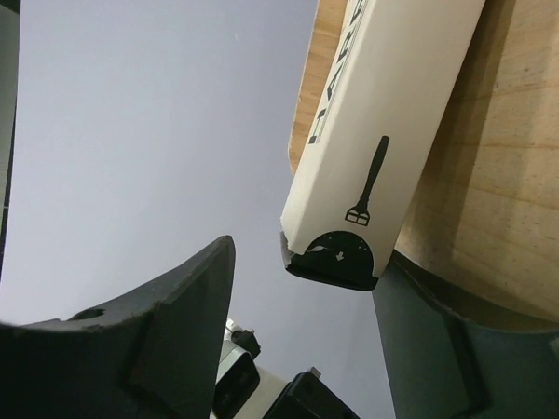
(1) hmm, the box at 411,20... left of my hand or right?
Solution: right
(2) What is the forward (approach-axis) distance from the jaw tips to the box at 411,20 (centimetres)? Roughly is fine. Digits only.
Solution: 2
